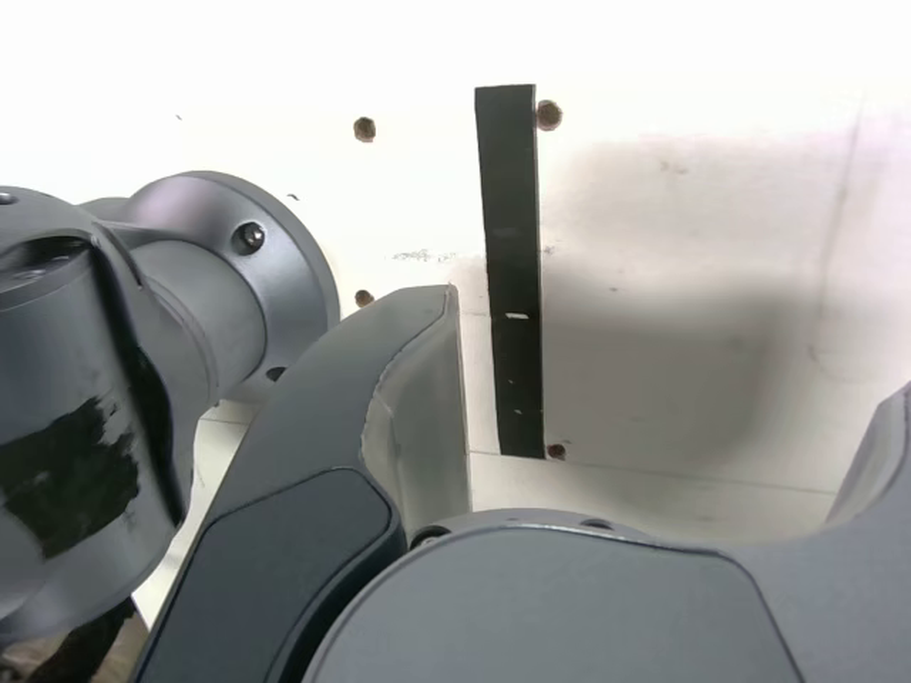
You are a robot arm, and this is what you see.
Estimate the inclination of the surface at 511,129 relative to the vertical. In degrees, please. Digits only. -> 90
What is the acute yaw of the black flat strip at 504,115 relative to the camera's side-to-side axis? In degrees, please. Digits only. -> 85
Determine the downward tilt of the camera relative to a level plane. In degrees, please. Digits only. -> 58
